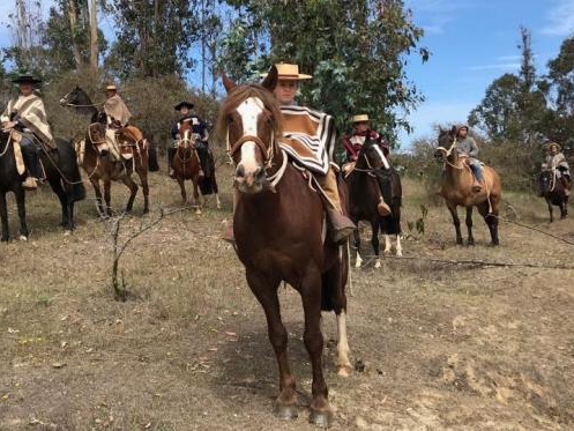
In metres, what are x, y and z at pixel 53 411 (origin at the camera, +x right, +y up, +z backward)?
(-1.66, -1.40, -4.14)

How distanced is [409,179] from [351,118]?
44.0 feet

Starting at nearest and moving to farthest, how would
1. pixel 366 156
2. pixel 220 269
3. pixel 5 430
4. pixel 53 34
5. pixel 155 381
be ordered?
pixel 5 430 < pixel 155 381 < pixel 220 269 < pixel 366 156 < pixel 53 34

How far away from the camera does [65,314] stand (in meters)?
6.24

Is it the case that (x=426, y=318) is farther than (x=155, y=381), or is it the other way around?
(x=426, y=318)

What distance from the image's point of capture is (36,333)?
576 centimetres

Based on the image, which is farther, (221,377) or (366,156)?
(366,156)

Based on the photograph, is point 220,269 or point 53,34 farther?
point 53,34

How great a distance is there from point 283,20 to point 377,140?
10.2 feet

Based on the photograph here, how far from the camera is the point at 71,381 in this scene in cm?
463

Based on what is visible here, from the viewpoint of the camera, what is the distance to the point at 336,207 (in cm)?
468

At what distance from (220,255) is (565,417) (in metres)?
5.76

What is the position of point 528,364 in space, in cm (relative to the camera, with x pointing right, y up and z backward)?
(246, -153, -623)

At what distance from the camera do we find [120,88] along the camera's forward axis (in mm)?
21239

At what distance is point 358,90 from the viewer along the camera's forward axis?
446 inches

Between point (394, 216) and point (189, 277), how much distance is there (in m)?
4.60

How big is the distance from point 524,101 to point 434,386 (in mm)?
32374

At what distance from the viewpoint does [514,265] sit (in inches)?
386

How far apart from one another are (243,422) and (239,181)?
73.7 inches

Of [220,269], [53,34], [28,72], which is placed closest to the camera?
[220,269]

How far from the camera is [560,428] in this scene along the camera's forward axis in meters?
5.13

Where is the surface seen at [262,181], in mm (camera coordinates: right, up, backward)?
(-147, 201, -3556)

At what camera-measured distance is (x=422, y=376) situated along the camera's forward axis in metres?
5.60
